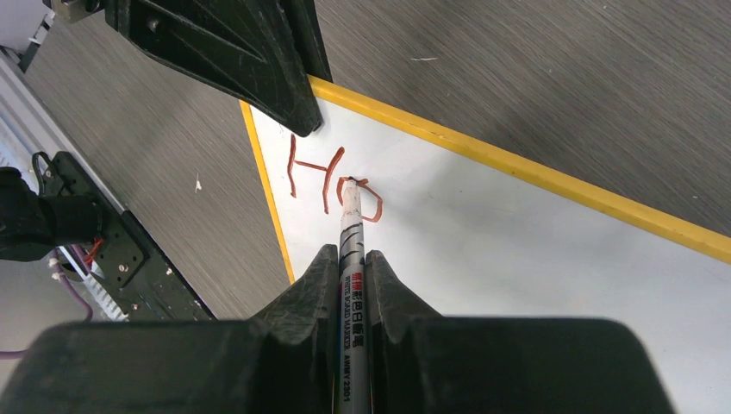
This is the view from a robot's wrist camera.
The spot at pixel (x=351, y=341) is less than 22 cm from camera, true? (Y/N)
Y
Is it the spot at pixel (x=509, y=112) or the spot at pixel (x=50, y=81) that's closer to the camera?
The spot at pixel (x=509, y=112)
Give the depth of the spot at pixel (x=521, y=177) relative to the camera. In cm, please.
13.3 cm
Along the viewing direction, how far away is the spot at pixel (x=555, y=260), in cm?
15.4 cm
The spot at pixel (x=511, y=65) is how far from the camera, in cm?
33.5 cm
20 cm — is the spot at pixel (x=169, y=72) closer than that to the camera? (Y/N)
N
